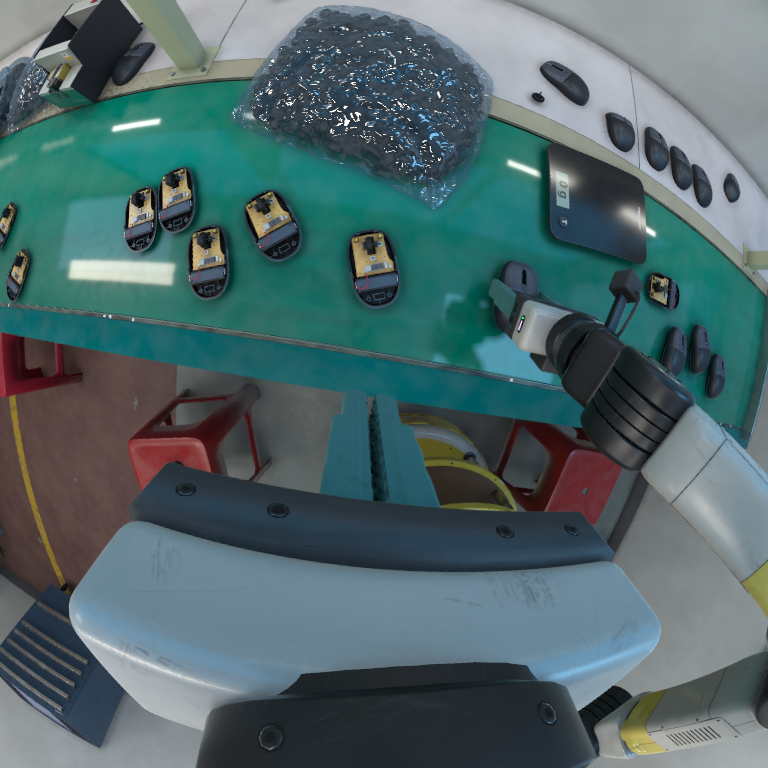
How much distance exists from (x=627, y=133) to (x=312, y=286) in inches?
24.63

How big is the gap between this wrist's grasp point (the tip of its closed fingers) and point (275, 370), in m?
0.303

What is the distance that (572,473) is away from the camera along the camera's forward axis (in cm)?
89.5

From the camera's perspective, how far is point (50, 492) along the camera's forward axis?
3.966ft

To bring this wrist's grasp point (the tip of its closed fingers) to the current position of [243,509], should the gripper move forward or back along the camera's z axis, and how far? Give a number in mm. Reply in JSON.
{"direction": "back", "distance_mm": 124}

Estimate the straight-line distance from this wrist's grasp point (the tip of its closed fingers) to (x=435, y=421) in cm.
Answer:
99.8

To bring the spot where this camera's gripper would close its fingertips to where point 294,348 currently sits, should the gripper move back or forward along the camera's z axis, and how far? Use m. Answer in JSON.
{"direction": "forward", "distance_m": 0.262}

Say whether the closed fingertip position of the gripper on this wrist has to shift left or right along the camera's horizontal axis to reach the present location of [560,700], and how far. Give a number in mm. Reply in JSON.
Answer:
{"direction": "right", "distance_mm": 33}

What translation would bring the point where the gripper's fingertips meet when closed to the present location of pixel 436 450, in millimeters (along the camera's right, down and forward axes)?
(183, 204, 915)

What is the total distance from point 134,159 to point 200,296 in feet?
0.938

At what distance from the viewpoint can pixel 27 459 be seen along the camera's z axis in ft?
3.785

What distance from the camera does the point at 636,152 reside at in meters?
0.411

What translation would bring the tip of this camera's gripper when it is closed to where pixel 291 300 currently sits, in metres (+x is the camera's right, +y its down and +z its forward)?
(-0.114, -0.127, 0.249)

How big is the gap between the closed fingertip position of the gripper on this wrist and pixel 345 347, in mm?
279

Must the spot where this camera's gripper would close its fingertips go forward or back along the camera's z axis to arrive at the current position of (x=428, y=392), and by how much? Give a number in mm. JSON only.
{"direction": "forward", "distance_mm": 292}

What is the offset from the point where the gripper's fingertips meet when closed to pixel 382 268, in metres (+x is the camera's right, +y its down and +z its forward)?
(0.007, -0.165, 0.237)

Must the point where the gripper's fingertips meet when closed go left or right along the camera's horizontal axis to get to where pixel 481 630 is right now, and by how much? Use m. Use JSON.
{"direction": "right", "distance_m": 0.025}

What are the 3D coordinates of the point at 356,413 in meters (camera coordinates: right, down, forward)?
(-0.012, 0.013, 0.148)

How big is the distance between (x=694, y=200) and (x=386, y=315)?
2.425ft

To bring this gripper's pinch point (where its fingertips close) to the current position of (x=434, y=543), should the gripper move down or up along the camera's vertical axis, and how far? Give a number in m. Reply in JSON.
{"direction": "down", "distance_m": 0.017}
